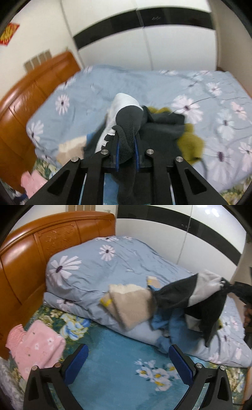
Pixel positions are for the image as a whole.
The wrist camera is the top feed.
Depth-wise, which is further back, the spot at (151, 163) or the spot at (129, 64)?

spot at (129, 64)

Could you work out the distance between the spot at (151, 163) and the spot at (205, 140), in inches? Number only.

16.1

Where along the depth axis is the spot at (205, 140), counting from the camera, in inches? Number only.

11.6

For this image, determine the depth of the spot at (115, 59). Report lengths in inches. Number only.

44.6

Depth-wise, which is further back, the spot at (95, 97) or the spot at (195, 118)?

spot at (95, 97)

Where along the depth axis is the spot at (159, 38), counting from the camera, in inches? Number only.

32.1

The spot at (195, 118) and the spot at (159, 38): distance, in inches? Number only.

35.8

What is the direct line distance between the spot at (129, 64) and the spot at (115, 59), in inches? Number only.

7.8

